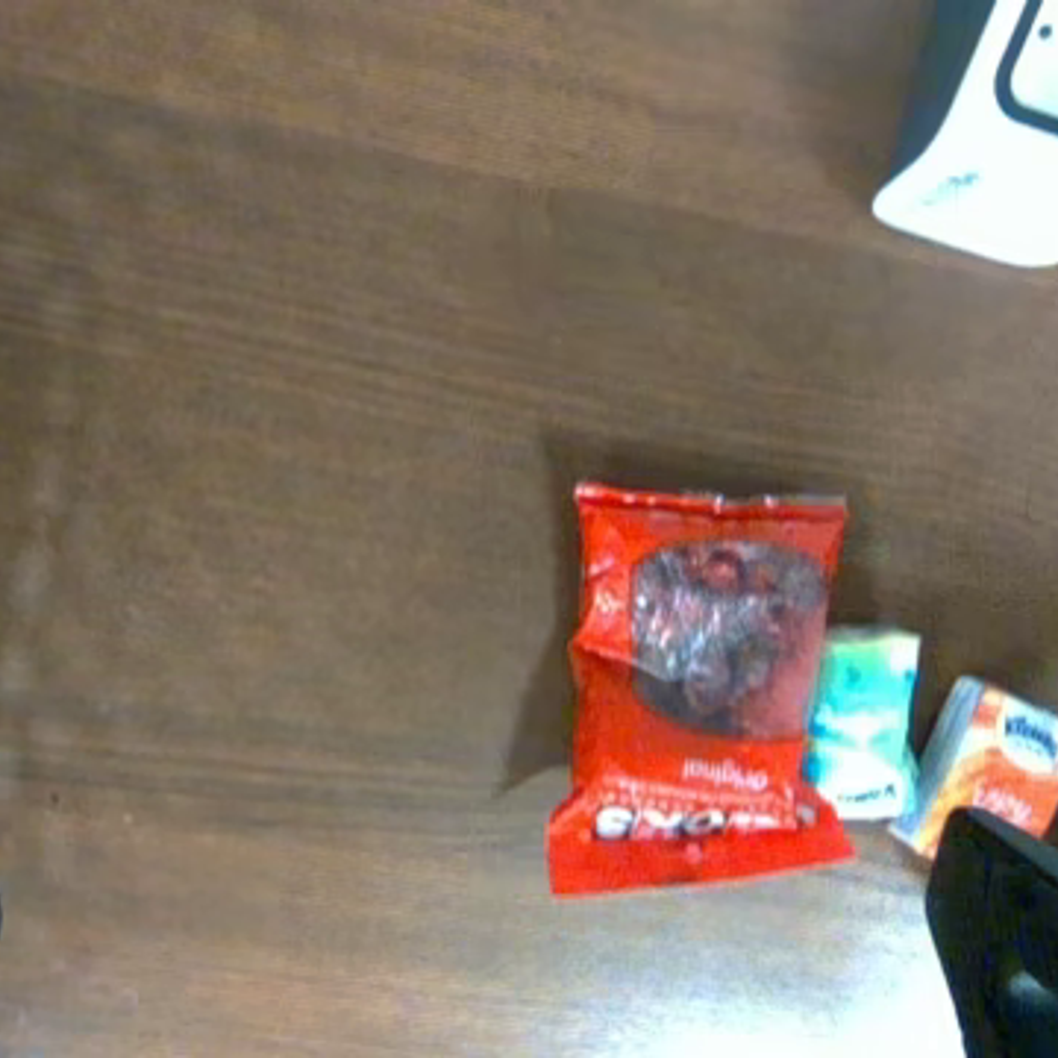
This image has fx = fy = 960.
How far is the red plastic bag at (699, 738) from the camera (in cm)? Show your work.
Physical size ≈ 14.8 cm
Edges: (699, 498), (699, 880)
Size in the image = 880 − 498 = 382 px
Distance = focal length × physical size ÷ size in the image = 960 × 14.8 ÷ 382 = 37.2 cm
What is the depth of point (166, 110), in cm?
37.3
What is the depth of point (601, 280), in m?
0.392
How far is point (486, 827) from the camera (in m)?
0.396
